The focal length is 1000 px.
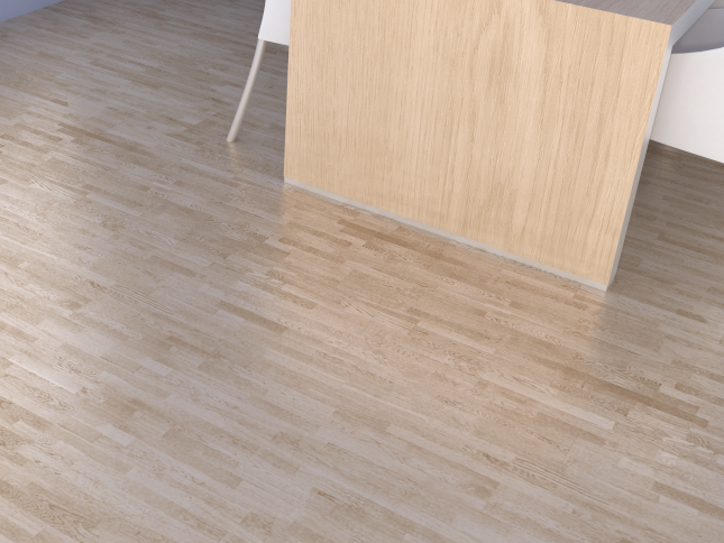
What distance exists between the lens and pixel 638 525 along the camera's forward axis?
6.42 ft

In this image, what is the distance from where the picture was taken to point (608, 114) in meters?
2.41

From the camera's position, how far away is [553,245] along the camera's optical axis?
2.65m

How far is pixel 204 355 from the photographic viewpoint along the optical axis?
228cm

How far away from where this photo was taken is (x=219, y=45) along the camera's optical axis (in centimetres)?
394

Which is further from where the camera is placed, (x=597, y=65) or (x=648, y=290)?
(x=648, y=290)

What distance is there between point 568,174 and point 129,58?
1.95 m

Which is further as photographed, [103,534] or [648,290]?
[648,290]

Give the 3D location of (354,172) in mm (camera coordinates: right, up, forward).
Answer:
(-23, 286, 2863)

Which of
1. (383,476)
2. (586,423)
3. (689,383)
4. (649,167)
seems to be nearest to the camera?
(383,476)

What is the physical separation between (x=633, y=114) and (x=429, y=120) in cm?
54

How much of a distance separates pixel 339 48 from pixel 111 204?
0.79 m

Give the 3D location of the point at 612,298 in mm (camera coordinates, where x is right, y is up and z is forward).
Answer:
(641, -69, 2610)

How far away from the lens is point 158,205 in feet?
9.29

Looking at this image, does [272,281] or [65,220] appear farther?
[65,220]

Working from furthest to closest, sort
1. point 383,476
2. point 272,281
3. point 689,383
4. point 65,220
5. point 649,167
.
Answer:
point 649,167, point 65,220, point 272,281, point 689,383, point 383,476

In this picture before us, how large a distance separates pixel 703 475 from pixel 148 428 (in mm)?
1138

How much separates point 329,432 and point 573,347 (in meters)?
0.67

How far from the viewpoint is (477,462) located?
2060 mm

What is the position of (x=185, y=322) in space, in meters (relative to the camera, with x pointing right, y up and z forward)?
(-0.42, -0.12, 2.38)

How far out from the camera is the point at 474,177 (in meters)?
2.67

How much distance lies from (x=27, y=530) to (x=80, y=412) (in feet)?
1.07

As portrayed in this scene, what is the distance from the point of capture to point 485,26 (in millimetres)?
2461
